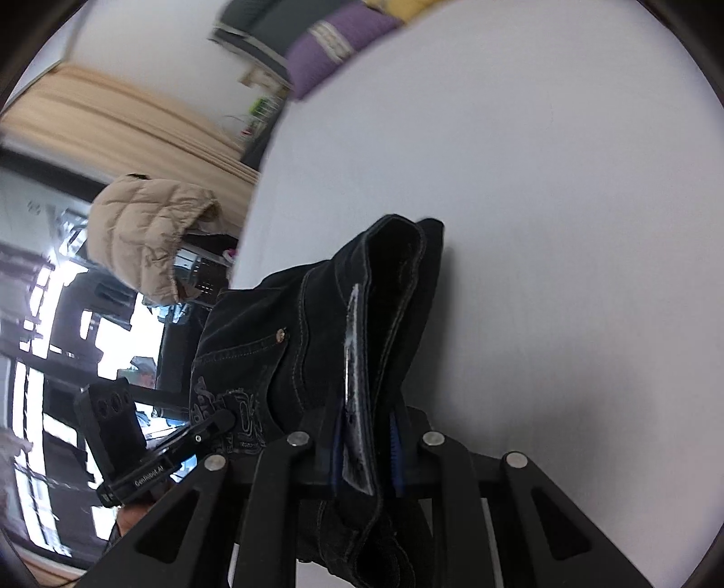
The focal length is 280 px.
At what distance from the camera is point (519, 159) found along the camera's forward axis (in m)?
0.171

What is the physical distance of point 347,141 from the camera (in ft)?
1.207

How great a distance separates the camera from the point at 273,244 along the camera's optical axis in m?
0.414

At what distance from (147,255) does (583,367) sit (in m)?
1.234

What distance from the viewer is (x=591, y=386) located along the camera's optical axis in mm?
109

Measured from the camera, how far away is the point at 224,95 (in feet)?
3.764

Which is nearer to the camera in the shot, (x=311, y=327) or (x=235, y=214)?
(x=311, y=327)

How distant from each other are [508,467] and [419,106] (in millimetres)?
380

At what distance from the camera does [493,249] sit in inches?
6.78

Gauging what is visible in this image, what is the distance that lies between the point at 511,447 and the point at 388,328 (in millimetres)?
101

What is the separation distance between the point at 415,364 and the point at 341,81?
0.742 m

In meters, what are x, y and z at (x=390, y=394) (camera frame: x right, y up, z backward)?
(0.011, -0.032, -0.112)

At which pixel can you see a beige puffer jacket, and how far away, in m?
(149,229), 0.815 m

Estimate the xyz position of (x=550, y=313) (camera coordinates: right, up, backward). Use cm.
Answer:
(10.9, 0.2, -13.6)

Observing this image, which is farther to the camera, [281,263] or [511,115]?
[281,263]

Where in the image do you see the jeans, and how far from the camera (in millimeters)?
[282, 335], 216 millimeters

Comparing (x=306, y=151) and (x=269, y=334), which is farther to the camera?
(x=306, y=151)

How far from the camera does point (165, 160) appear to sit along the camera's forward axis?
0.976m

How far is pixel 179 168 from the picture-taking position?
103.9cm
